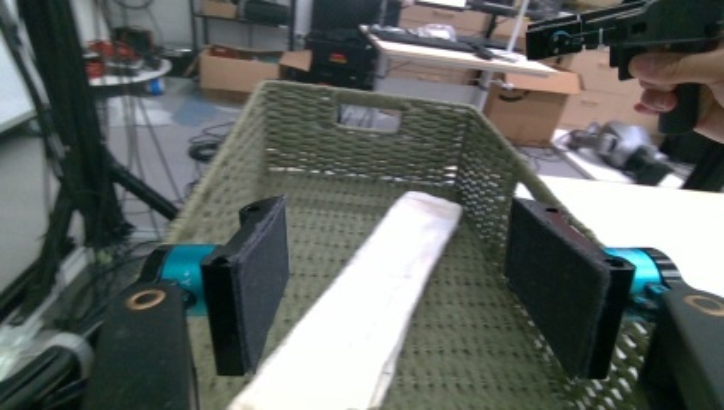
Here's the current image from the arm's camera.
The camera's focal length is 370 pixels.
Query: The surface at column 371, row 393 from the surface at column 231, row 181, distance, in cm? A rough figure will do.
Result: 18 cm
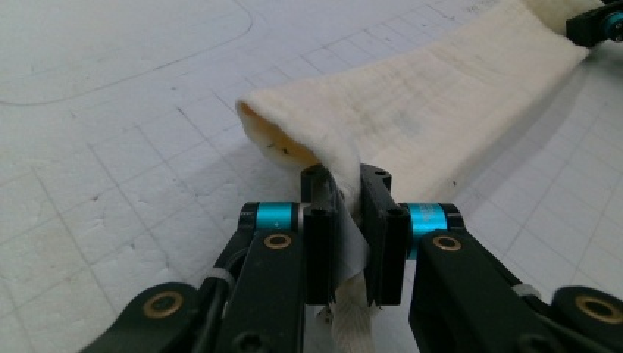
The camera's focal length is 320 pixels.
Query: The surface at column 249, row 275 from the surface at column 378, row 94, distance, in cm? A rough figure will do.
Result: 13 cm
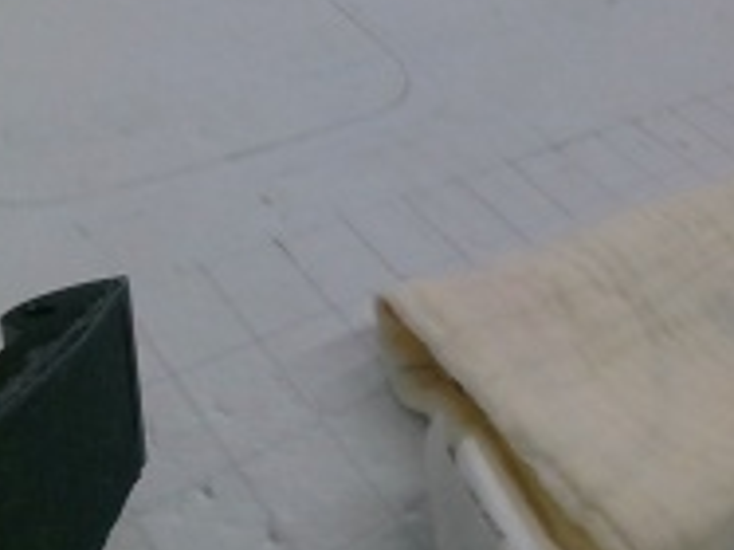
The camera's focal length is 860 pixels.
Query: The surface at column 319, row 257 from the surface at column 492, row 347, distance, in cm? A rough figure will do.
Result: 5 cm
